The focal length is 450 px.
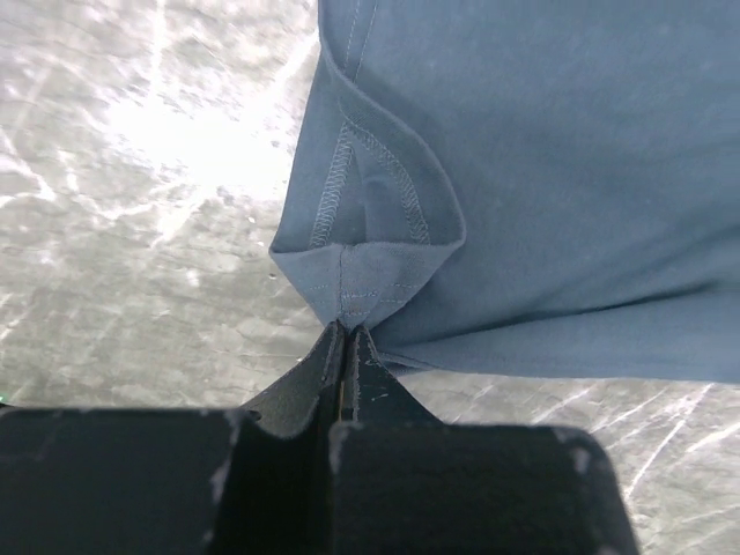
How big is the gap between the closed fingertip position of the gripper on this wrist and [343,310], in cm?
1.8

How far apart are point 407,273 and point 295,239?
4.9 cm

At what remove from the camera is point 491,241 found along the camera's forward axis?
0.189 m

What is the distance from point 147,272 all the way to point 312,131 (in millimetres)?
94

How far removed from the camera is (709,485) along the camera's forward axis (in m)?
0.263

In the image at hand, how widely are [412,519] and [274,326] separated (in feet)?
0.603

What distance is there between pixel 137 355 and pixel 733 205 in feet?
0.878

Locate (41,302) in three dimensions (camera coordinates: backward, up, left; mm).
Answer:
(-199, -10, 145)

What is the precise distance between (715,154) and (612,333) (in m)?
0.082

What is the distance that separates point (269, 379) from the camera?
22.0 centimetres

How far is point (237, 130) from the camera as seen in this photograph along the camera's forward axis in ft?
0.558

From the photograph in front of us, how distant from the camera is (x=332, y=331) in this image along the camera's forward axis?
0.134 metres

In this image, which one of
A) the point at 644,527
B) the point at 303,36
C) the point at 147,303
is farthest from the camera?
the point at 644,527

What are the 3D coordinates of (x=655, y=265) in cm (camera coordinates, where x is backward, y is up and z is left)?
(-19.2, 0.7, -12.3)

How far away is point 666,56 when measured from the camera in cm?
16.0

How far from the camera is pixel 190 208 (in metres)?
0.183

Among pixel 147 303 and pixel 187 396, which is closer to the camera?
pixel 147 303

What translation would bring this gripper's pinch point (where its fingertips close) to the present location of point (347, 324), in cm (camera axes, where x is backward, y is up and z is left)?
(-1.3, 0.2, 0.2)

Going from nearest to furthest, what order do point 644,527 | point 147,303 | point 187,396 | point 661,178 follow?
point 661,178, point 147,303, point 187,396, point 644,527

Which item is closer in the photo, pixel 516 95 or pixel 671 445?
pixel 516 95

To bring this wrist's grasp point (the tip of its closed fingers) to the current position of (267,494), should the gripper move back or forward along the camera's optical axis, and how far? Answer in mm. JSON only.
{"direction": "back", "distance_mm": 102}

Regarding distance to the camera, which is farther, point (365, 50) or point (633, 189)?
point (633, 189)

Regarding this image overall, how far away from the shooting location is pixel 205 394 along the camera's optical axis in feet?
0.731

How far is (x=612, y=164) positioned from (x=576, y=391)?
4.54 inches

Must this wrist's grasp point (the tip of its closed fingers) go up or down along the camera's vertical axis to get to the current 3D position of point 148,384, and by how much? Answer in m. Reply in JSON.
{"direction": "down", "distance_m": 0.033}

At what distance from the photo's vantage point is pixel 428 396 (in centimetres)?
22.7

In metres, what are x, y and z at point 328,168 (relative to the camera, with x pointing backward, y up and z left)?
(-0.175, 0.044, 0.015)
